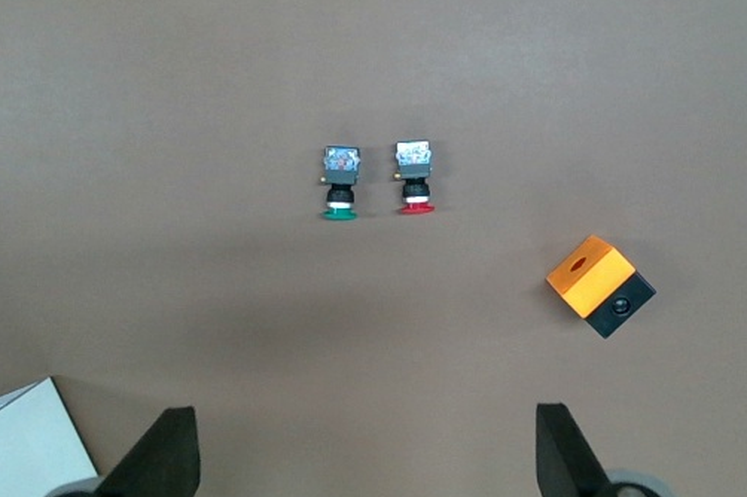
Determine whether the block at (595,279) is narrower than 60 mm.
[A] No
[B] Yes
Answer: A
What's the depth to the block at (595,279)?
[A] 573 mm
[B] 301 mm
[C] 159 mm
Answer: A
